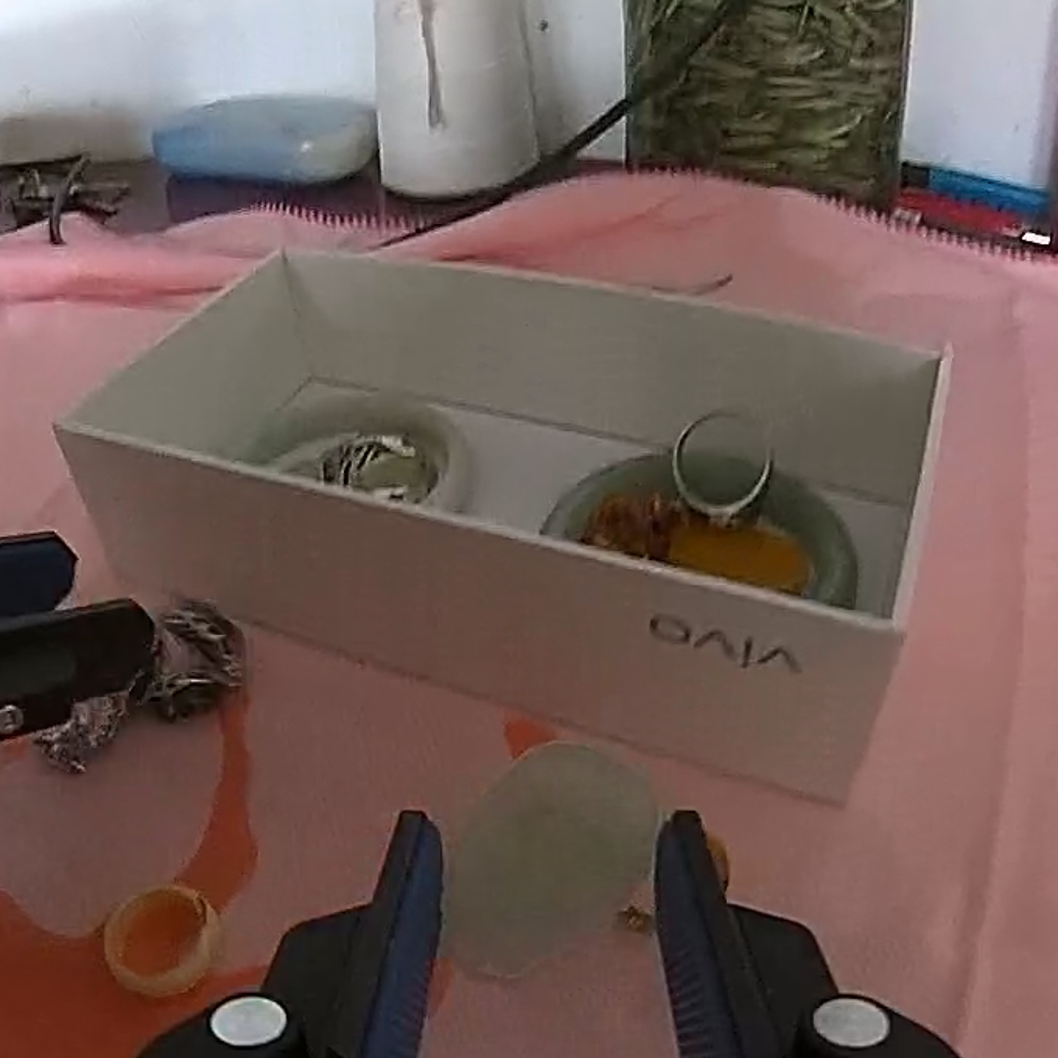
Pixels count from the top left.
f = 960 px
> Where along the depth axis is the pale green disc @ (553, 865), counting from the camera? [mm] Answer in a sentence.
Looking through the camera, the pale green disc @ (553, 865) is about 126 millimetres away.
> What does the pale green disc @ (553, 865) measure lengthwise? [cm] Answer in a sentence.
Physically, the pale green disc @ (553, 865) is about 3.7 centimetres in length.
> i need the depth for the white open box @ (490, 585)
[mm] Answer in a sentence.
Along the camera's viewing axis, the white open box @ (490, 585) is 170 millimetres out.
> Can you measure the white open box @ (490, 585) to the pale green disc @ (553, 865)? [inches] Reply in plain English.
Straight-line distance, the white open box @ (490, 585) to the pale green disc @ (553, 865): 2.3 inches.
